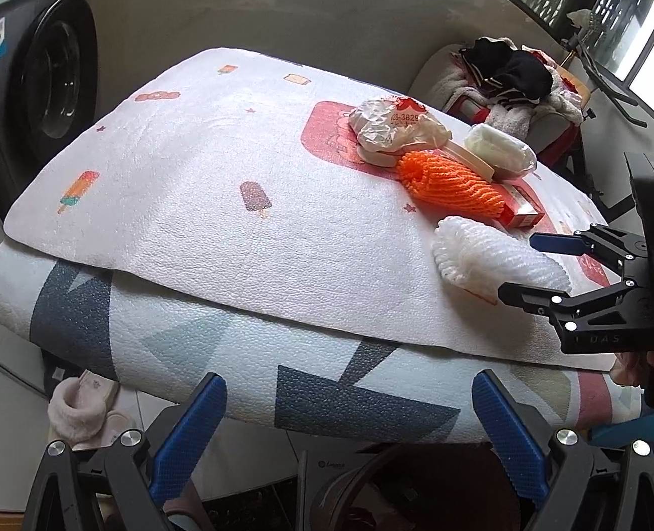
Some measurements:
Q: Could you estimate how far pixel (409, 68) is from the camera, in millimetres? Roughly is fine. Answer in a sentence.
A: The range from the camera to pixel (409, 68) is 1122 mm.
Q: Camera-to-pixel (520, 316) range, in millimetres? Roughly is fine. Answer in a sentence.
A: Pixel (520, 316) sits 232 mm from the camera.
Q: Taking depth into account, what's the distance between pixel (437, 456) and pixel (288, 387), in millimetres? Roughly is fine. Answer in a sentence.
A: Pixel (437, 456) and pixel (288, 387) are 350 mm apart.
Q: Tell me the distance from the viewpoint to pixel (288, 387). Give it in millimetres. Roughly is fine. Answer in a sentence.
A: In this image, the depth of pixel (288, 387) is roughly 160 mm.
Q: Quick one: depth of pixel (437, 456), in millimetres? Roughly is fine. Answer in a sentence.
A: Pixel (437, 456) appears at a camera distance of 369 mm.
Q: Say how much deeper pixel (491, 526) sits than pixel (393, 301). Give it in millimetres. Roughly is fine. Answer in a sentence.
A: Pixel (491, 526) is more remote from the camera than pixel (393, 301) by 54 mm.
